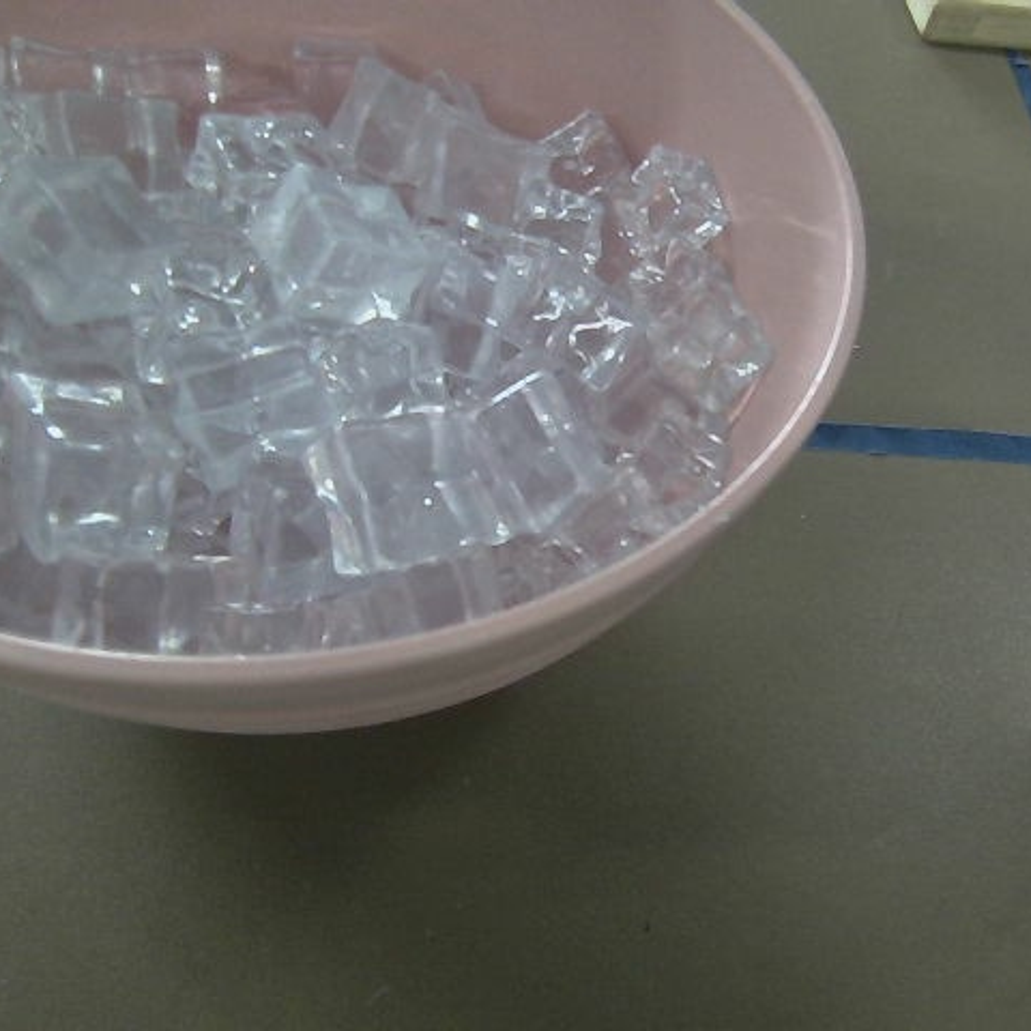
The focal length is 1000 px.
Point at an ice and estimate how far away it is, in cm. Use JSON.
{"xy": [69, 224], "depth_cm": 18.3}
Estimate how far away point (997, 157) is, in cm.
37.4
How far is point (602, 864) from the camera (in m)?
0.211
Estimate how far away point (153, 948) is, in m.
0.187
